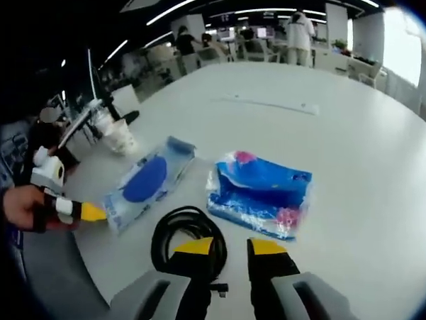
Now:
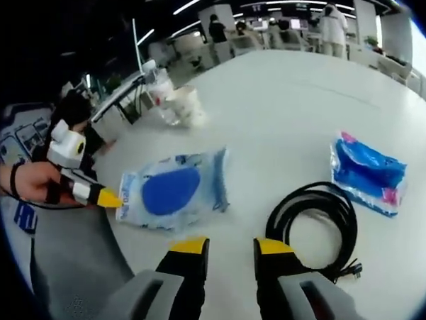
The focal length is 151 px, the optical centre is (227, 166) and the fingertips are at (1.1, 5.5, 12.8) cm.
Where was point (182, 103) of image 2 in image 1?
[115, 137]
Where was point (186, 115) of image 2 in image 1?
[119, 146]
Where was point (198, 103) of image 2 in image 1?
[129, 134]
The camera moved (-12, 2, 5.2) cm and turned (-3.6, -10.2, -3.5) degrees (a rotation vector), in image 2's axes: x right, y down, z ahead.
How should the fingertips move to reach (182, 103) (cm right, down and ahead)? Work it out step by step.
Match in image 1: (115, 137)
Lens distortion: too large to triangulate
Depth by eye: about 27.0 cm
Right of the camera: about -8.8 cm
Down from the camera: about -12.4 cm
From the fingertips = (right, down, depth) - fingertips = (-8.8, -12.4, 27.0) - (1.1, 5.5, 12.8) = (-9.9, -17.9, 14.2) cm
Between the fingers? no
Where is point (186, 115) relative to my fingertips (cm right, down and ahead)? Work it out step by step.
Match in image 1: (119, 146)
Lens distortion: too large to triangulate
Depth by eye: about 29.3 cm
Right of the camera: about -8.6 cm
Down from the camera: about -10.7 cm
From the fingertips = (right, down, depth) - fingertips = (-8.6, -10.7, 29.3) - (1.1, 5.5, 12.8) = (-9.7, -16.2, 16.5) cm
Between the fingers? no
